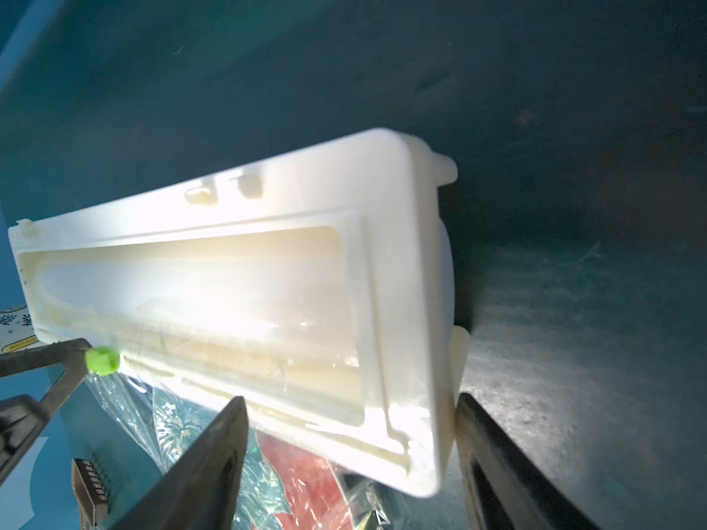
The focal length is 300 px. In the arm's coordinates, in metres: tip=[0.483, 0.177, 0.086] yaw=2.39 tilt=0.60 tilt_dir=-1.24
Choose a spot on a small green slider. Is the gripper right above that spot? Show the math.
Small green slider: pixel (103, 356)
Where the gripper would land: (346, 421)
Gap right in the picture ~ -0.155 m
Gap up in the picture ~ -0.019 m (as if seen from straight overhead; perspective puts the point's pixel above the landing spot)
Picture right, in the arm's axes = (cos(yaw), sin(yaw)) = (cos(2.39), sin(2.39)) = (-0.731, 0.683)
Picture up, in the arm's axes = (-sin(yaw), cos(yaw)) = (-0.683, -0.731)
Move = gap right * picture right + gap up * picture up = -0.155 * (-0.731, 0.683) + (-0.019) * (-0.683, -0.731) = (0.126, -0.092) m
New position = tip + move = (0.483, 0.177) + (0.126, -0.092) = (0.609, 0.085) m
Distance to move = sqrt(0.126**2 + (-0.092)**2) = 0.156 m
Lined up (within 0.02 m)? 0.156 >= 0.02, so no
